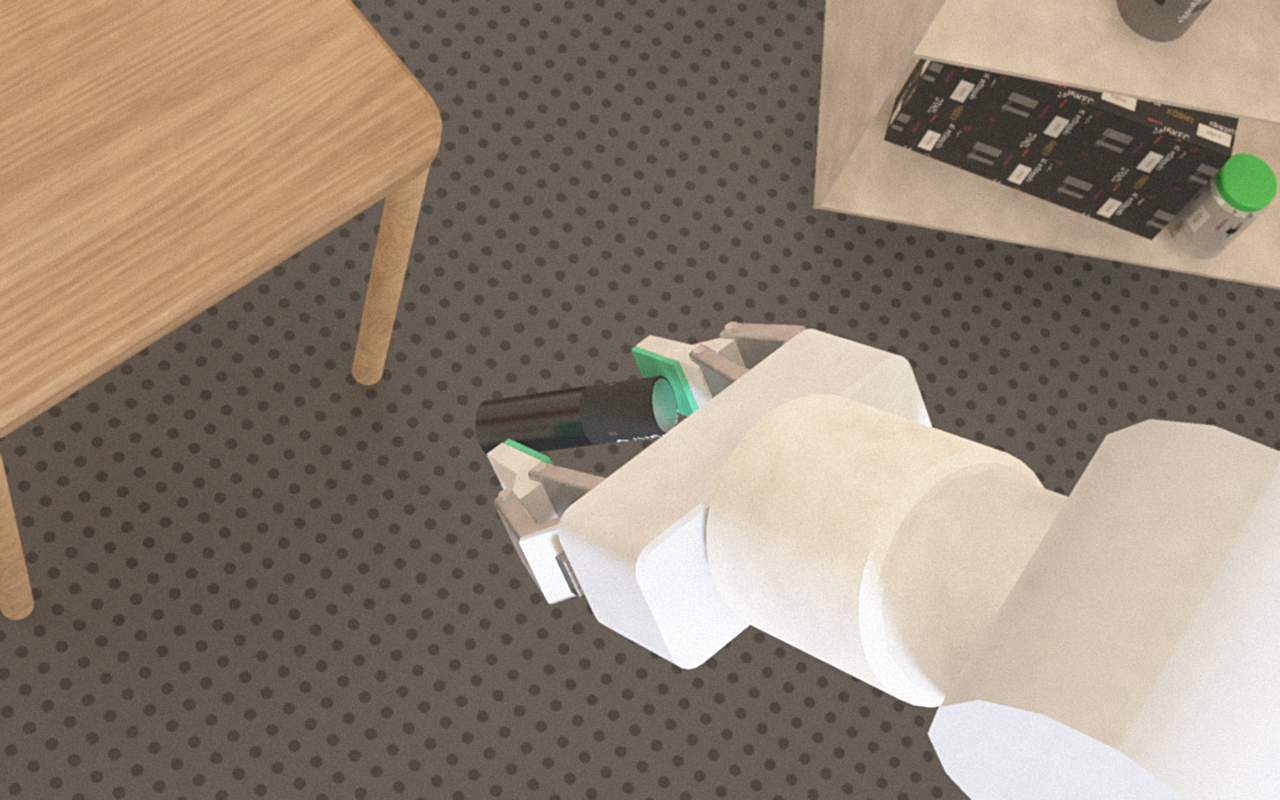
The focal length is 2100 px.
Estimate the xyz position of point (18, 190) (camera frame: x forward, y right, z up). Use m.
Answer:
(1.475, -0.436, 0.147)

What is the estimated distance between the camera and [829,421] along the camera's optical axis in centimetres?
60.6

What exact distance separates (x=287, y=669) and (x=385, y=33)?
661mm

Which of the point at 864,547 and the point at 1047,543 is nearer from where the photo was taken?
the point at 1047,543

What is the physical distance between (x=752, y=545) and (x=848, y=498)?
0.038 metres

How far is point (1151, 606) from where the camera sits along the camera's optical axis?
49.1 centimetres

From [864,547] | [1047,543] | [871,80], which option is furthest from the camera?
[871,80]

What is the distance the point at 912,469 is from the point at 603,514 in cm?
10.7

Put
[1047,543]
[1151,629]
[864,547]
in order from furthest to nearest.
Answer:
[864,547]
[1047,543]
[1151,629]

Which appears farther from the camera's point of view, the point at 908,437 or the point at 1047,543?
the point at 908,437

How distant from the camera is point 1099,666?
1.590ft

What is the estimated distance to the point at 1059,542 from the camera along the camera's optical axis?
52.2 centimetres

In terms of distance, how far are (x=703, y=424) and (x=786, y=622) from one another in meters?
0.083

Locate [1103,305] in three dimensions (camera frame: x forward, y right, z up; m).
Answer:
(2.161, 0.476, 0.097)

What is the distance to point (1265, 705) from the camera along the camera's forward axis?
48.7 cm

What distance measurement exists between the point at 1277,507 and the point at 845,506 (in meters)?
0.120

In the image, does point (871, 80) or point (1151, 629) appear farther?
point (871, 80)

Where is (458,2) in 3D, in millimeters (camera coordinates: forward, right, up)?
(2142, -185, 405)

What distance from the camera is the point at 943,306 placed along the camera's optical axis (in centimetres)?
212.3

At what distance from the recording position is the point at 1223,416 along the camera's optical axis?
7.022ft

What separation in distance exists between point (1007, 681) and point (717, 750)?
4.699ft

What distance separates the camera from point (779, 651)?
195.0 cm

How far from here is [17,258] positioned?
145.6 cm
